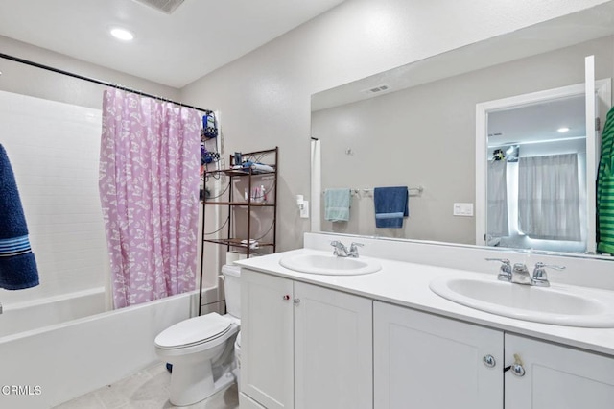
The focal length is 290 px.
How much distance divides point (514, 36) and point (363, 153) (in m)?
0.87

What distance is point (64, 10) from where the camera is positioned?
73.7 inches

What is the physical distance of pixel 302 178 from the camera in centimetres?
205

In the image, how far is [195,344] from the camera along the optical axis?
5.43 ft

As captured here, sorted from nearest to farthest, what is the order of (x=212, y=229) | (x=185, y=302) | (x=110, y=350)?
1. (x=110, y=350)
2. (x=185, y=302)
3. (x=212, y=229)

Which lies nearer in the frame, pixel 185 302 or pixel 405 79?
pixel 405 79

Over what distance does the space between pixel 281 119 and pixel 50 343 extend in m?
2.05

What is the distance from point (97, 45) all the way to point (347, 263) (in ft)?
8.45

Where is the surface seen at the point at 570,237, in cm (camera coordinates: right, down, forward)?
(108, 14, 117)

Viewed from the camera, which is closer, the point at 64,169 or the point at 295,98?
the point at 295,98

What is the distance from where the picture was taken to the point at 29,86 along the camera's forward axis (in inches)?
90.4

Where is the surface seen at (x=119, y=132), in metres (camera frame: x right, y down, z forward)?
(-1.36, -0.52, 2.07)

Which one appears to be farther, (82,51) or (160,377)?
(82,51)

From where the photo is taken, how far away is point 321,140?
76.7 inches

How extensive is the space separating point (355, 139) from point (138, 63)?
216cm

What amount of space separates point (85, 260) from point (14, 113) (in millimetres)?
1298

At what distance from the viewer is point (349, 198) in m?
1.82

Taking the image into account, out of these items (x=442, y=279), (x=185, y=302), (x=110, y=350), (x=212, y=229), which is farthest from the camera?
(x=212, y=229)

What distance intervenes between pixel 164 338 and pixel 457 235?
174 centimetres

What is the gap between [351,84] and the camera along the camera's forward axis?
1772 millimetres

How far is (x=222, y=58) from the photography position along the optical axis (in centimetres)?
250

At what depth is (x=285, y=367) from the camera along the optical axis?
1.33 m

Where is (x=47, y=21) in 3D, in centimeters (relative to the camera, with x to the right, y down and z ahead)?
(-180, -127, 199)
